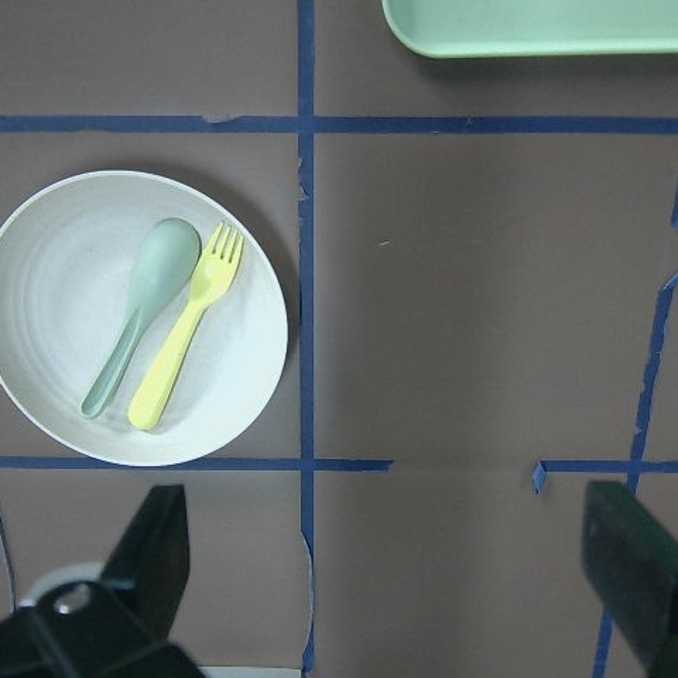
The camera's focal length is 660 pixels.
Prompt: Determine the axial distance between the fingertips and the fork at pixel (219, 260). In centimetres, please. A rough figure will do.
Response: 27

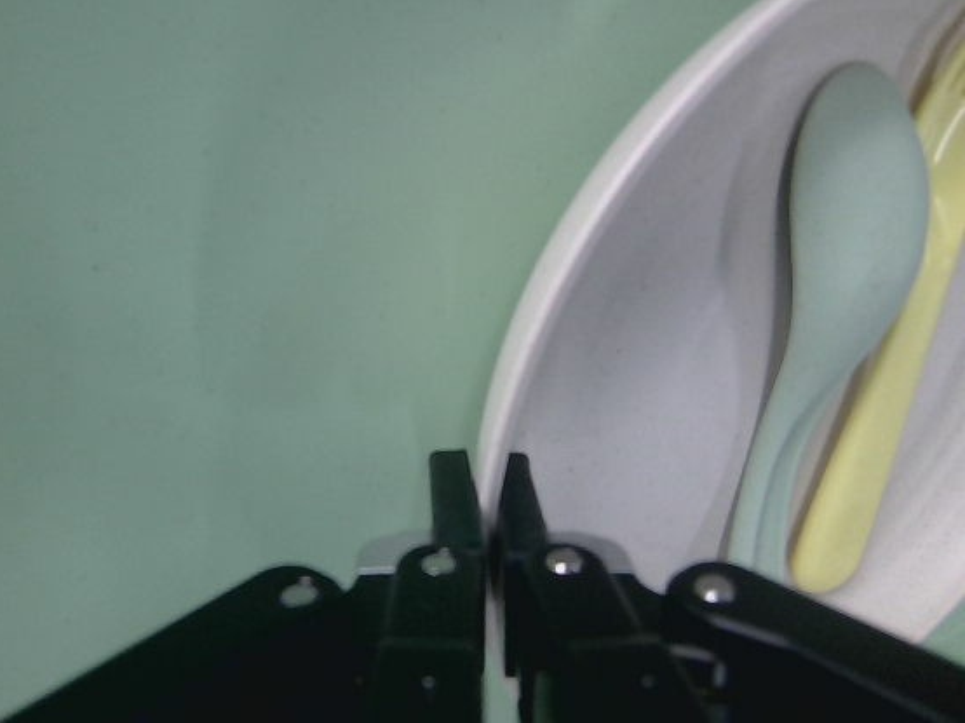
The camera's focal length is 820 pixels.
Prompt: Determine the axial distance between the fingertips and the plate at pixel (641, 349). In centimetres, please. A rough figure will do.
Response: 2

